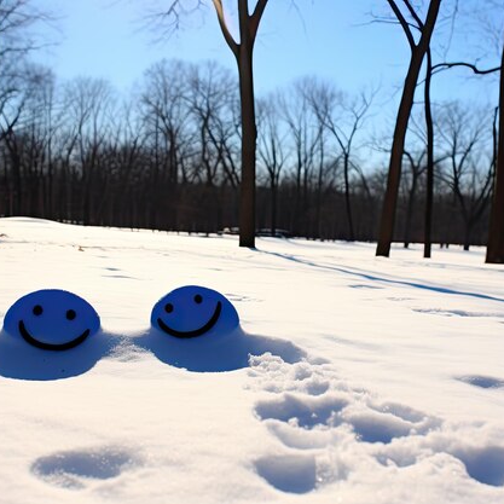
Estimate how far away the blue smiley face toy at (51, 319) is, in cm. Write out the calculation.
Edges: (2, 320), (100, 319)
Physical span ≈ 40.4 cm
Apparent span = √((100 − 2)² + (320 − 319)²) = 98 px
Focal length ≈ 460 px
Depth = focal length × physical span ÷ apparent span = 460 × 40.4 ÷ 98 = 189.6 cm
